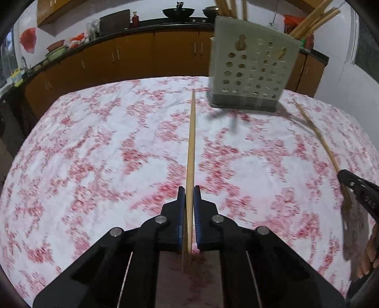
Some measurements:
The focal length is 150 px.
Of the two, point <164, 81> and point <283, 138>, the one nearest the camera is point <283, 138>.
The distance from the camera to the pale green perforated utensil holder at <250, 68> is 17.1cm.
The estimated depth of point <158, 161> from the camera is 15.7cm.
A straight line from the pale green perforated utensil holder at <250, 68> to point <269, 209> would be 18.5cm long.
